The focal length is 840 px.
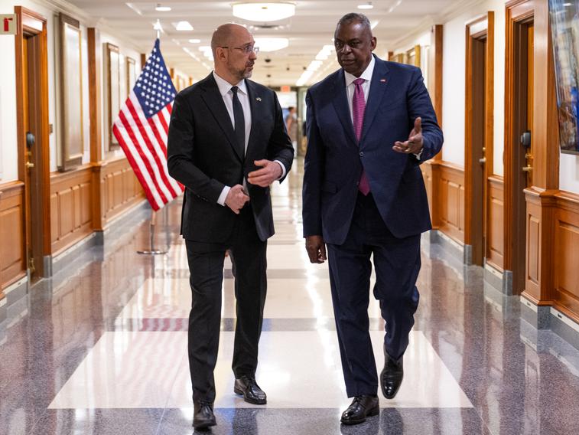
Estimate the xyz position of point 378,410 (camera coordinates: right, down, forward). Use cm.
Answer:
(40, 87, 379)

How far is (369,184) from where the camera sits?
350 cm

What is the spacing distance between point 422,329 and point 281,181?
208 cm

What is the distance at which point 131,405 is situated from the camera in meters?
3.96

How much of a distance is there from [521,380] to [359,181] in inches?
63.5

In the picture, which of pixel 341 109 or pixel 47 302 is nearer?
pixel 341 109

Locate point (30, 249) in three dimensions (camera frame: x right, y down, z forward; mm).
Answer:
(-2384, 292, 7705)

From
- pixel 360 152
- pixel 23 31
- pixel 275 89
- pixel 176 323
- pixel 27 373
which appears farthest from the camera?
pixel 275 89

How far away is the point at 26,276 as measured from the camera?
7.00 meters

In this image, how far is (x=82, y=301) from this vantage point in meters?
6.58

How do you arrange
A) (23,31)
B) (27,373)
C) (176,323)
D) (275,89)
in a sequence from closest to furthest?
(27,373), (176,323), (23,31), (275,89)

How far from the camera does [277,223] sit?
12202mm

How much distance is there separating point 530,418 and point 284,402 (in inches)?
44.0

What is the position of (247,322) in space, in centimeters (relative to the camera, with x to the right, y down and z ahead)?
(-19, 48, 388)

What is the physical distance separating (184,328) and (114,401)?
1575 mm

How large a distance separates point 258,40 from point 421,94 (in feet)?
28.1

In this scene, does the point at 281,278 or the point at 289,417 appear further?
the point at 281,278

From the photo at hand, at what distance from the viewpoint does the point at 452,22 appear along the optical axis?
30.7 feet

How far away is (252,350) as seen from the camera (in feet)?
12.9

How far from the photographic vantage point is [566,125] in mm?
5269

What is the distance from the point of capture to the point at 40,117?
25.4 ft

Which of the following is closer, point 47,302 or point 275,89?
point 47,302

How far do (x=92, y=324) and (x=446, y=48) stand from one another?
5799mm
